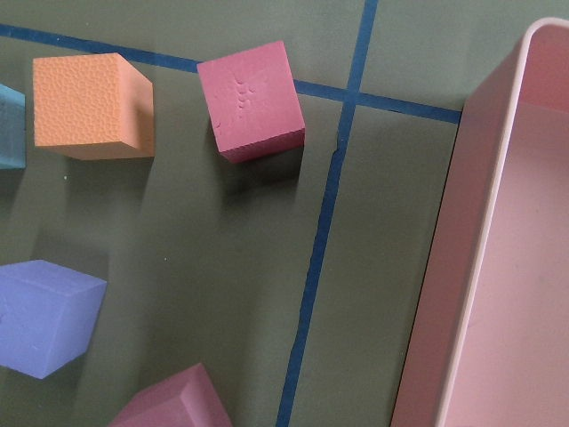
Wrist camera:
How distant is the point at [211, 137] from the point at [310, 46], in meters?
0.107

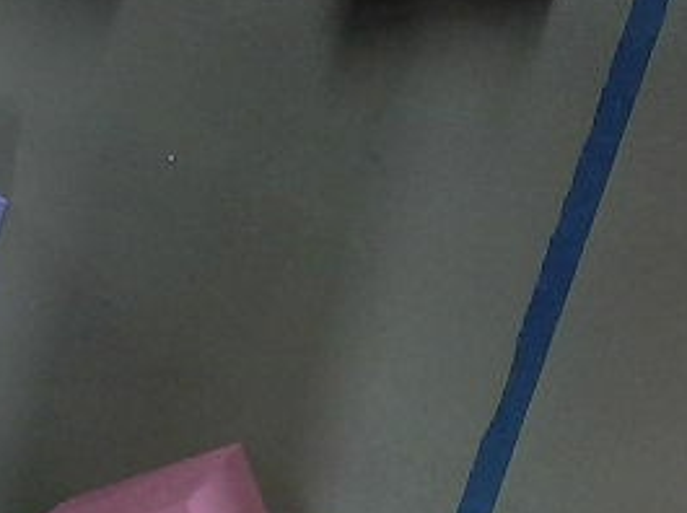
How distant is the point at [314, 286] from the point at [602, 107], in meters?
0.099

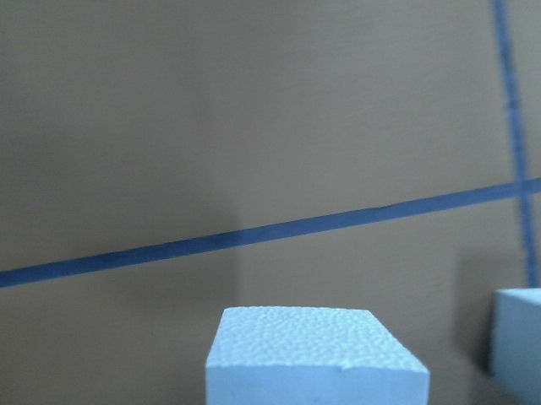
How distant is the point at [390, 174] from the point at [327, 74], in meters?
0.075

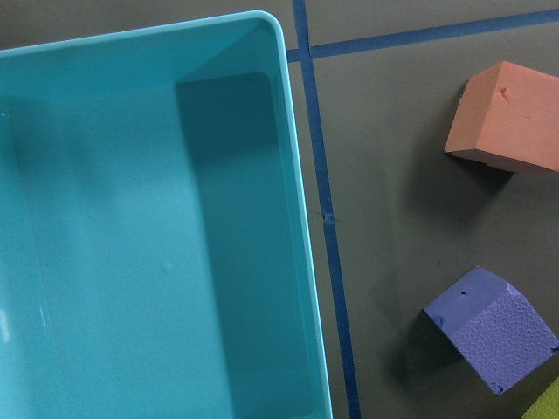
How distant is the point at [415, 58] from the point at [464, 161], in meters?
0.094

